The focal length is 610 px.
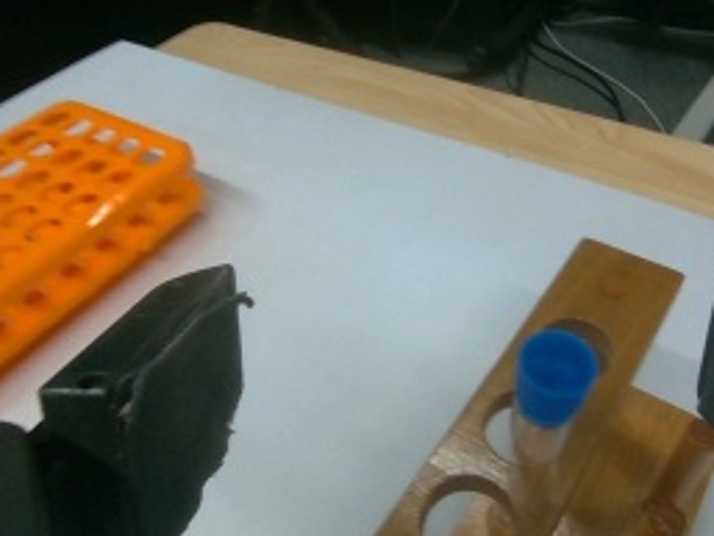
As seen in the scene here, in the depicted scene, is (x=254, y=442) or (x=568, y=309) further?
(x=254, y=442)

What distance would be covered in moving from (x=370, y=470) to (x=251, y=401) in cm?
6.6

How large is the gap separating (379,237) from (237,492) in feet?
0.508

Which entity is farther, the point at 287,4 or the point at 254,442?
the point at 287,4

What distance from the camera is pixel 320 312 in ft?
1.014

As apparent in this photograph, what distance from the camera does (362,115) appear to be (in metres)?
0.432

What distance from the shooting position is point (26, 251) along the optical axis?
30.0 cm

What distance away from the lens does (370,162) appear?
392 mm

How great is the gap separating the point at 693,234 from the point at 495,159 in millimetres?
125

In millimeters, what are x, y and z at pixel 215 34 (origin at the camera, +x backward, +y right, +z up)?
(-610, -138, 231)

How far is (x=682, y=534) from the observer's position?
14.6cm

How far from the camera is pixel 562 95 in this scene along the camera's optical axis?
157.6cm

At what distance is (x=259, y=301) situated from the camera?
32.1 centimetres

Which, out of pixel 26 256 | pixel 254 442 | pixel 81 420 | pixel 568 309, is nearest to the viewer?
pixel 81 420

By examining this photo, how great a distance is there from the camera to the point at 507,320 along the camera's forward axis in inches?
11.30

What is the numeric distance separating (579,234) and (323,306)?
0.469 ft

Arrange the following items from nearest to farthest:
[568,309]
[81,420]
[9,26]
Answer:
1. [81,420]
2. [568,309]
3. [9,26]

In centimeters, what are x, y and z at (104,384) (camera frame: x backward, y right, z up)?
(-6.6, -2.6, -1.2)

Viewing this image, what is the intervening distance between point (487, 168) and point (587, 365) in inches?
10.40

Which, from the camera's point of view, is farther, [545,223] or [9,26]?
[9,26]

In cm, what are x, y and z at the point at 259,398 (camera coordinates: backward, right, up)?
(-27.8, -4.3, -5.9)

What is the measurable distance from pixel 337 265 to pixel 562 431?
206 millimetres

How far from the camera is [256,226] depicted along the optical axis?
1.195ft
